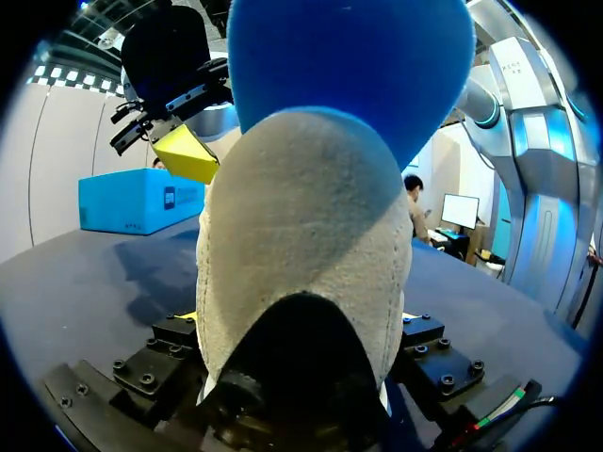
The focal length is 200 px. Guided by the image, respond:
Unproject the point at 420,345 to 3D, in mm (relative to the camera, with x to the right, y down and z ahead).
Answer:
(55, 52, 67)

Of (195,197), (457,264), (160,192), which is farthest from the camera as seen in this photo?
(195,197)

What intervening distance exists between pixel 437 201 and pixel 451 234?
0.509m

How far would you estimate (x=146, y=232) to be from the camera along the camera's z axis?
0.325m

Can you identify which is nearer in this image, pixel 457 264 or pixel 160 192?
pixel 457 264

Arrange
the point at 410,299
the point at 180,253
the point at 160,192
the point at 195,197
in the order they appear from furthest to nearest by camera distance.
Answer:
the point at 195,197 > the point at 160,192 > the point at 180,253 > the point at 410,299

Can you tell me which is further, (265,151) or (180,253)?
(180,253)

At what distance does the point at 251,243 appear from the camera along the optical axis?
2.18 inches

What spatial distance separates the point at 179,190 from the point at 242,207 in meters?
0.523

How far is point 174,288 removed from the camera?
6.65 inches

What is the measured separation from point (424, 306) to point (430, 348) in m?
0.128

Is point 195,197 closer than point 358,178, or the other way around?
point 358,178

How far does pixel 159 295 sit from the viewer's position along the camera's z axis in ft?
0.495

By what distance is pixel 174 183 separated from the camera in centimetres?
43.2

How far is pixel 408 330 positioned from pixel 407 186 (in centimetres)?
196.1

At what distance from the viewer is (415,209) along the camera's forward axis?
1.583 metres

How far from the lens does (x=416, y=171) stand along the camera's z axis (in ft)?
6.514

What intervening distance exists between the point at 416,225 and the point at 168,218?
5.821 feet

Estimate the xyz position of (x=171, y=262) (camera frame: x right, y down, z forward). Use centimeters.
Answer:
(-17.5, 4.3, 22.7)

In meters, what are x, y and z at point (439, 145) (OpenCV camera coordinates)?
(1.893, -1.154, 2.029)

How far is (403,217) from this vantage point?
0.199 ft

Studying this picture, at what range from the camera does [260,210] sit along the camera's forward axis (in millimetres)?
56

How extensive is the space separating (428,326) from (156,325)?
12.9 centimetres
